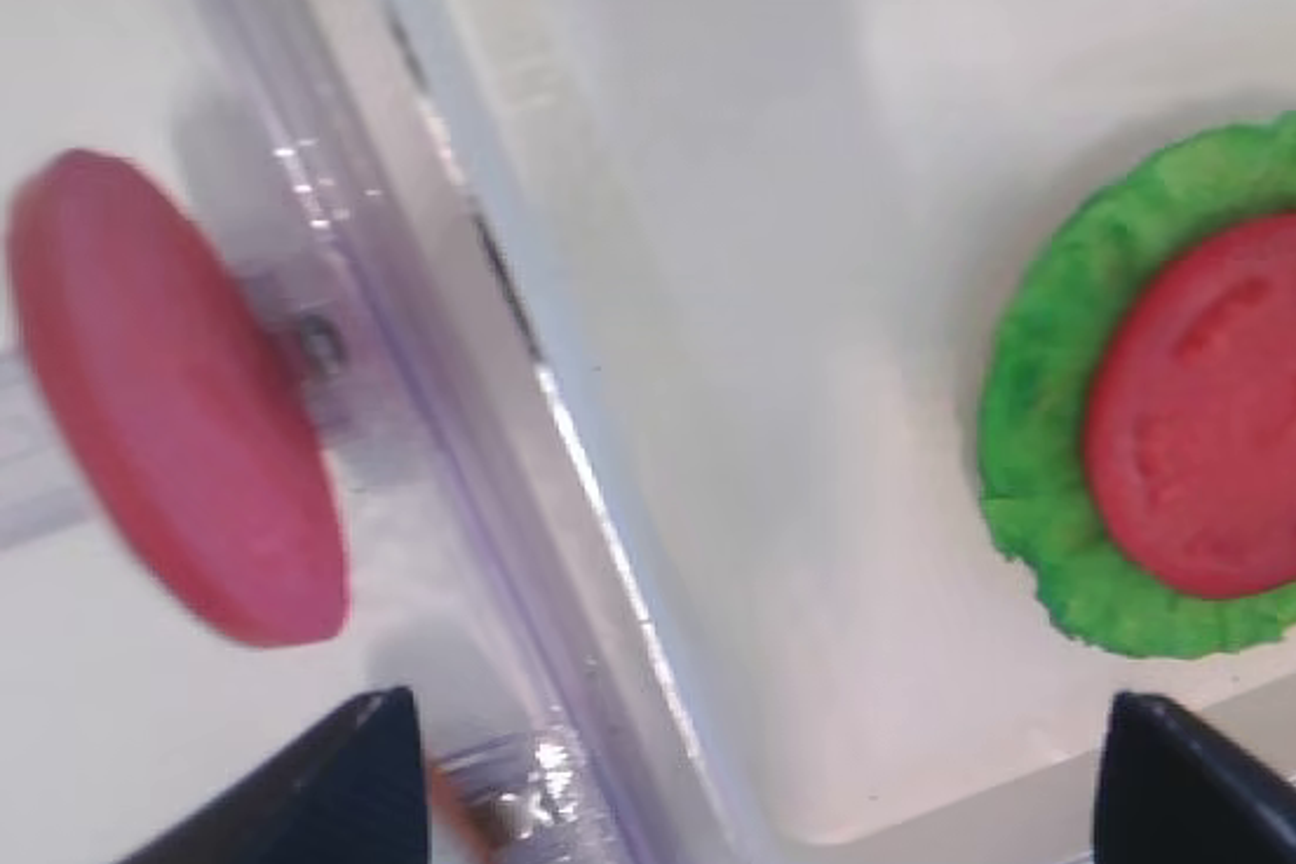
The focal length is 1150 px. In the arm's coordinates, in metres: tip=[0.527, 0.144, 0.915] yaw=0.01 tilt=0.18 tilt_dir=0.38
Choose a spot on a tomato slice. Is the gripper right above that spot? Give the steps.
Tomato slice: at (1271, 395)
Spot straight below the gripper: (651, 416)
Gap right in the image ~ 0.125 m
Gap up in the image ~ 0.006 m
Image right, in the arm's axes = (cos(yaw), sin(yaw)) = (cos(0.01), sin(0.01)) = (1.000, 0.010)
Image up, in the arm's axes = (-sin(yaw), cos(yaw)) = (-0.010, 1.000)
Move = gap right * image right + gap up * image up = 0.125 * (1.000, 0.010) + 0.006 * (-0.010, 1.000) = (0.125, 0.007) m
New position = tip + move = (0.527, 0.144) + (0.125, 0.007) = (0.652, 0.151) m
Length of the move = sqrt(0.125**2 + 0.007**2) = 0.125 m
Lined up (within 0.02 m)? 0.125 >= 0.02, so no
